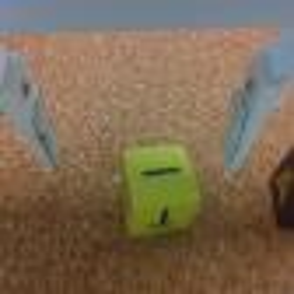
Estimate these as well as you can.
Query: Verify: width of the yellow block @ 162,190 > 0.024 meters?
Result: Yep
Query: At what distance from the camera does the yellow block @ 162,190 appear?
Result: 0.180 meters from the camera.
